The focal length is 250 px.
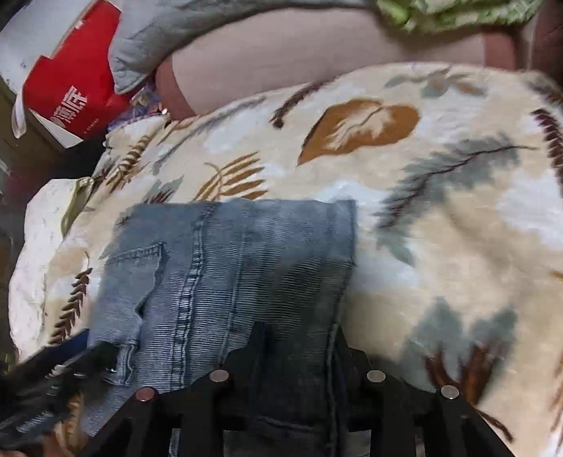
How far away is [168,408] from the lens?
0.192 ft

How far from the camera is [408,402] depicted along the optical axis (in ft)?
0.181

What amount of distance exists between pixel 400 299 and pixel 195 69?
577 mm

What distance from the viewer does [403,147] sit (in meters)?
0.242

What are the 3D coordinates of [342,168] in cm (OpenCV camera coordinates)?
(6.2, -6.3, 25.0)

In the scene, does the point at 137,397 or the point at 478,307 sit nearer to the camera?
the point at 137,397

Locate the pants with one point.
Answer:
(227, 270)

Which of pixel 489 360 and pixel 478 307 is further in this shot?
pixel 478 307

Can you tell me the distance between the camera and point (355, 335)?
14.4 cm

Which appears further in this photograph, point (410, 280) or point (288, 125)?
point (288, 125)

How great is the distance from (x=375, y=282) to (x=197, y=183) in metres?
0.270

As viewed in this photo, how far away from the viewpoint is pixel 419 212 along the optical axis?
190 mm

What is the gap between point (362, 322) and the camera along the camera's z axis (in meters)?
0.148

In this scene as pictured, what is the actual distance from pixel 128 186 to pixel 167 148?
0.377 feet

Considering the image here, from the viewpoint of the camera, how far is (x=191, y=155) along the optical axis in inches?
15.54

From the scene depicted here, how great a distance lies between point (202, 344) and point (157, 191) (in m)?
0.315

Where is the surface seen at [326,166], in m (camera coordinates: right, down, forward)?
(0.047, -0.068, 0.260)

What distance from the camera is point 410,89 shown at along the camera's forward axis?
31.4 centimetres

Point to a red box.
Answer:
(73, 84)
